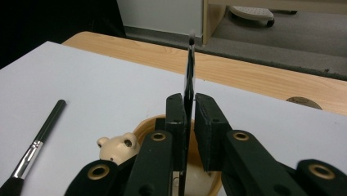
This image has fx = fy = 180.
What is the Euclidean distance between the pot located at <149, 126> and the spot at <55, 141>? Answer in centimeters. Around 17.2 cm
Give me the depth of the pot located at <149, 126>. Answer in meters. Around 0.140 m
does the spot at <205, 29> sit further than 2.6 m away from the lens No
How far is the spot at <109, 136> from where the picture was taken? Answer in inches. Around 9.2 in
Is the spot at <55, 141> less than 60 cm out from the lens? Yes
